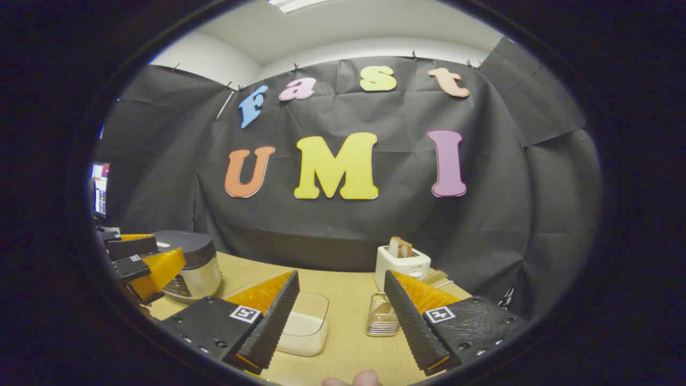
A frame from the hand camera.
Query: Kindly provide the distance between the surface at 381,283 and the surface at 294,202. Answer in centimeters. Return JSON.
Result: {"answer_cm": 50.4}
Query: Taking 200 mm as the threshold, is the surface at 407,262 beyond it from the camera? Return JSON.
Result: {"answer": true}
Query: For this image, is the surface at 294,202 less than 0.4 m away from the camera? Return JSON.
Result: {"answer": false}
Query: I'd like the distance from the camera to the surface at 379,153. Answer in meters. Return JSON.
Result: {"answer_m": 0.690}
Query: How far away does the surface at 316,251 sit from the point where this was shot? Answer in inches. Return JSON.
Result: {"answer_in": 27.2}
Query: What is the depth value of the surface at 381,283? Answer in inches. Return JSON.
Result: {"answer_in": 19.9}
